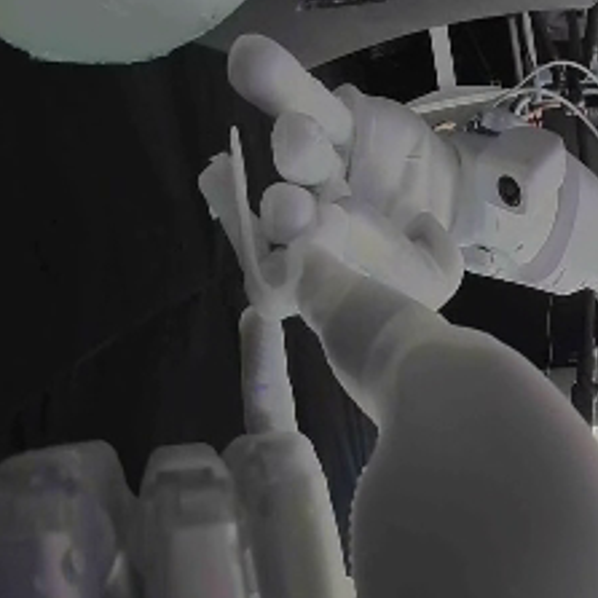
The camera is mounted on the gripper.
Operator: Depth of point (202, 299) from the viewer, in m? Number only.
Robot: 0.846
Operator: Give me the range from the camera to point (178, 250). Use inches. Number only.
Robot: 31.0
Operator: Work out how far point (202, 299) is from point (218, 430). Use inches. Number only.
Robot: 10.2
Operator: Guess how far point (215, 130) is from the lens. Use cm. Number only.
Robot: 92.1
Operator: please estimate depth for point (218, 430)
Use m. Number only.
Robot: 0.853
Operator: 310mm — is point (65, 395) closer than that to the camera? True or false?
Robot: false
